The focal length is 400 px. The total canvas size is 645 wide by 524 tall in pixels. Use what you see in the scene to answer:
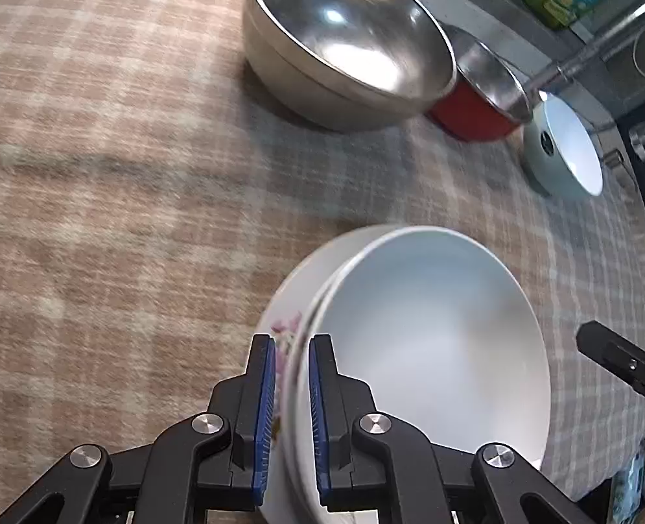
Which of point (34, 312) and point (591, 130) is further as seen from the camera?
point (591, 130)

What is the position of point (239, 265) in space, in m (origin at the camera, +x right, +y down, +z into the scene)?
(-0.043, 0.002, 0.204)

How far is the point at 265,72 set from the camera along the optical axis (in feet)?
0.664

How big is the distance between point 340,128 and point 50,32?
20.5cm

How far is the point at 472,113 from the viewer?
0.890 feet

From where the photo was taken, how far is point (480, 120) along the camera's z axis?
274mm

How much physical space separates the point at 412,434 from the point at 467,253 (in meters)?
0.157

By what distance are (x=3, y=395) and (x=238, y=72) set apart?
23.4 centimetres

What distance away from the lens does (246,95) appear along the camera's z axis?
0.233m

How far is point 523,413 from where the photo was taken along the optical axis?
21.4 centimetres

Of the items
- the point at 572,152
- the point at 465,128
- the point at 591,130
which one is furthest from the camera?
the point at 591,130

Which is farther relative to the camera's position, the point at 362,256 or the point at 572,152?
the point at 572,152

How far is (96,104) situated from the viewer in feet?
0.615

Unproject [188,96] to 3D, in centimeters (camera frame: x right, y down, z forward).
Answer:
(-8.0, -9.9, 21.5)

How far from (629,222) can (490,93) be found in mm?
400

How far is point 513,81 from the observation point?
0.313 meters

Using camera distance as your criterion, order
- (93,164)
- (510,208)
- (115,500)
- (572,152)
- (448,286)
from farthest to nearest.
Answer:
(572,152), (510,208), (448,286), (93,164), (115,500)

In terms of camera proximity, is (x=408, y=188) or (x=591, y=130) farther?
(x=591, y=130)

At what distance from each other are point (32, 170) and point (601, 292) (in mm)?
536

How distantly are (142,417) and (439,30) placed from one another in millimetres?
300

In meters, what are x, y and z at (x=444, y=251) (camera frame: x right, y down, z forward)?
(0.067, -0.005, 0.211)

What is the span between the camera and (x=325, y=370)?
10.5 cm

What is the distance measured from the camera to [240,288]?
0.660 feet
